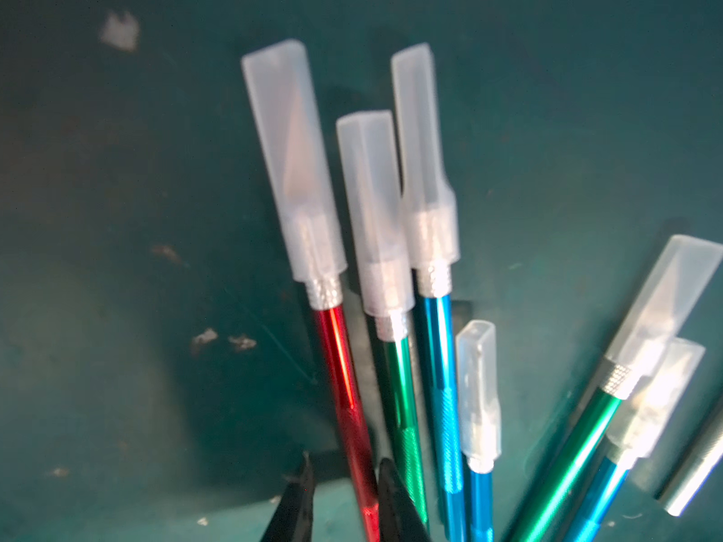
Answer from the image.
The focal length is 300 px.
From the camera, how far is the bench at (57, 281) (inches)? Approximately 2.5 inches.
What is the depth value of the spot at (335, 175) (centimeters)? I'd say 7.1 centimeters.
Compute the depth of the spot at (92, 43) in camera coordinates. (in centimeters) Looks like 5.5 centimeters.
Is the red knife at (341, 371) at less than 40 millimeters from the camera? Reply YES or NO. NO.
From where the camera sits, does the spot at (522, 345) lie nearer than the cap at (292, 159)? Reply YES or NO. NO.
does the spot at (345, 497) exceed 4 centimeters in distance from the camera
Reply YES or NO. YES.
